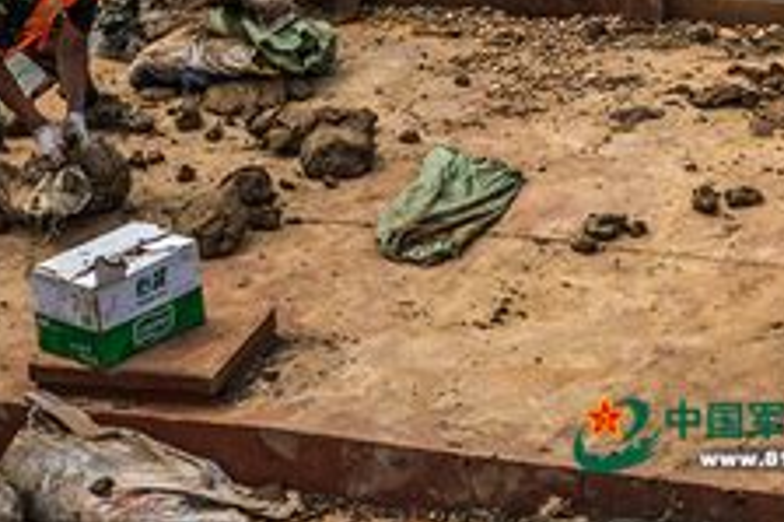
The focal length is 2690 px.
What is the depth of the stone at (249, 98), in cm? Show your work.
Endpoints: (200, 102), (288, 92)
Actual span ≈ 31.3 cm
Apparent span = √((288 − 200)² + (102 − 92)²) = 89 px
Distance = focal length × actual span ÷ apparent span = 2690 × 31.3 ÷ 89 = 946.0 cm
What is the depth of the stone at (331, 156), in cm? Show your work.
Endpoints: (296, 157), (377, 157)
Actual span ≈ 26.5 cm
Apparent span = 377 − 296 = 81 px
Distance = focal length × actual span ÷ apparent span = 2690 × 26.5 ÷ 81 = 880.1 cm
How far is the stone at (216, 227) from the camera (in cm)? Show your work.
Endpoints: (193, 194), (240, 248)
Actual span ≈ 22.2 cm
Apparent span = √((240 − 193)² + (248 − 194)²) = 72 px
Distance = focal length × actual span ÷ apparent span = 2690 × 22.2 ÷ 72 = 829.4 cm
